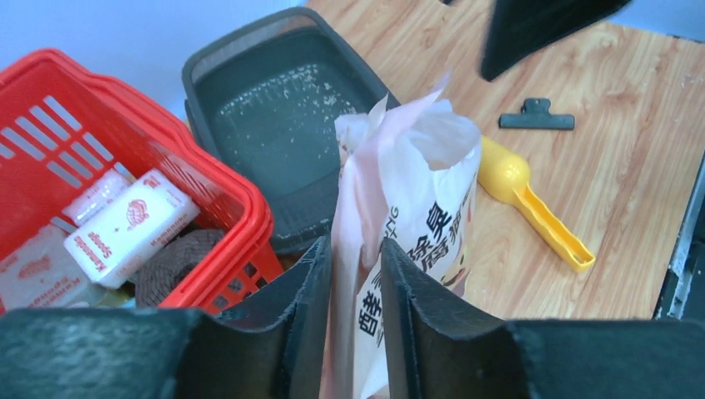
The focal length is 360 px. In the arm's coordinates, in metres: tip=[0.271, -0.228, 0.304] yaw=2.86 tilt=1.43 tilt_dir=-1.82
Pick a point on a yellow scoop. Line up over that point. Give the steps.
Yellow scoop: pixel (505, 172)
Spot straight below the gripper: (355, 244)
Offset right in the image ≈ 0.141 m
Offset up in the image ≈ 0.199 m
Image right, in the arm's axes = (cos(yaw), sin(yaw)) = (cos(2.86), sin(2.86)) = (-0.961, 0.278)
Image up, in the arm's axes = (-sin(yaw), cos(yaw)) = (-0.278, -0.961)
Move = offset right × image right + offset up × image up = 0.141 × (-0.961, 0.278) + 0.199 × (-0.278, -0.961) = (-0.191, -0.152) m
Goal = tip + move = (0.271, -0.228) + (-0.191, -0.152) = (0.080, -0.380) m
Distance to move = √((-0.191)² + (-0.152)²) = 0.244 m
Lined up before moving (within 0.02 m)? 0.244 ≥ 0.02, so no
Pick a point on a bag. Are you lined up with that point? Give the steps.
Bag: pixel (395, 205)
Spot straight below the gripper: (355, 244)
Offset right in the image ≈ 0.017 m
Offset up in the image ≈ 0.014 m
Image right, in the arm's axes = (cos(yaw), sin(yaw)) = (cos(2.86), sin(2.86)) = (-0.961, 0.278)
Image up, in the arm's axes = (-sin(yaw), cos(yaw)) = (-0.278, -0.961)
Move = offset right × image right + offset up × image up = 0.017 × (-0.961, 0.278) + 0.014 × (-0.278, -0.961) = (-0.020, -0.009) m
Goal = tip + move = (0.271, -0.228) + (-0.020, -0.009) = (0.251, -0.237) m
Distance to move = √((-0.020)² + (-0.009)²) = 0.022 m
Lined up (within 0.02 m)? 0.022 ≥ 0.02, so no
